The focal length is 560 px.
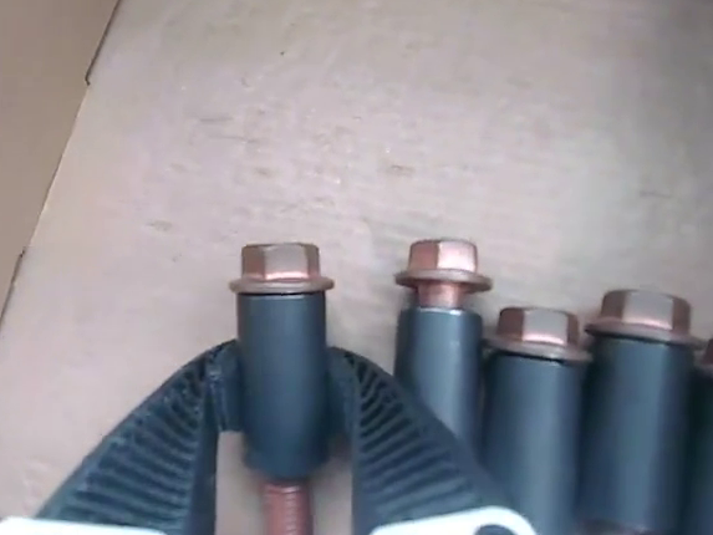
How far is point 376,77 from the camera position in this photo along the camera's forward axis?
156mm

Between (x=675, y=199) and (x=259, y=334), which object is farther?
(x=675, y=199)

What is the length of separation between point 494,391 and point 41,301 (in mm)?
125

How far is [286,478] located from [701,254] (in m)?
0.107

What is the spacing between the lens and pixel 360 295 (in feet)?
0.472

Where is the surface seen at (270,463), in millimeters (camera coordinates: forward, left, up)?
(111, 17, -39)

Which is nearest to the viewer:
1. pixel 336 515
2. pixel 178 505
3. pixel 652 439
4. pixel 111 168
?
pixel 178 505

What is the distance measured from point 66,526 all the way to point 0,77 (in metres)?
0.124

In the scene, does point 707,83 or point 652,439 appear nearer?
point 652,439

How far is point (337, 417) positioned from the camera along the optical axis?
114mm

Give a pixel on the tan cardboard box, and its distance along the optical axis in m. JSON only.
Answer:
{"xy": [441, 107], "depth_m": 0.151}

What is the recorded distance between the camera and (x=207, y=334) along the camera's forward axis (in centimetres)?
14.9

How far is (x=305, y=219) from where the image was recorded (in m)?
0.151

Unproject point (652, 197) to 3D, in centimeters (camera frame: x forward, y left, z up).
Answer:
(13.8, -7.2, 1.7)

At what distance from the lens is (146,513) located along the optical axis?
0.264 ft

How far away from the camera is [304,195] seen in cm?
15.2

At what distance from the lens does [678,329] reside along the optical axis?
0.367 feet

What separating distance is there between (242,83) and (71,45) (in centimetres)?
5.2

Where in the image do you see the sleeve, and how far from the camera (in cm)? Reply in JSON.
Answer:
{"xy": [280, 370], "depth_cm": 11.0}
